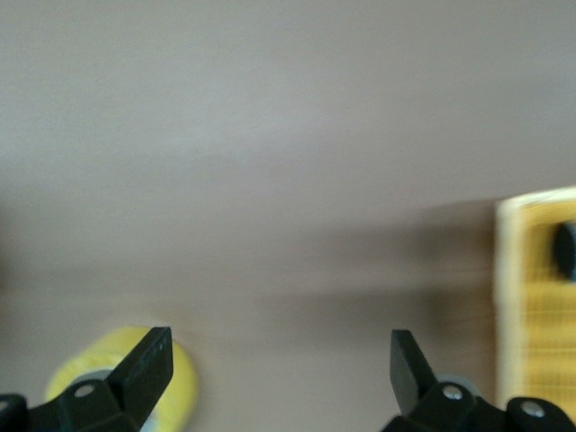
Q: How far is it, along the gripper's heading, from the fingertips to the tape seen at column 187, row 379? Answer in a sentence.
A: In the gripper's forward direction, the gap from the tips to the tape seen at column 187, row 379 measures 0.153 metres.
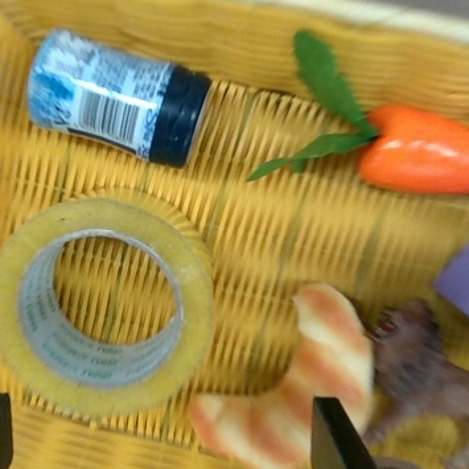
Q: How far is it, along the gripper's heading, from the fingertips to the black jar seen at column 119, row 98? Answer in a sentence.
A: In the gripper's forward direction, the gap from the tips to the black jar seen at column 119, row 98 measures 0.080 metres.
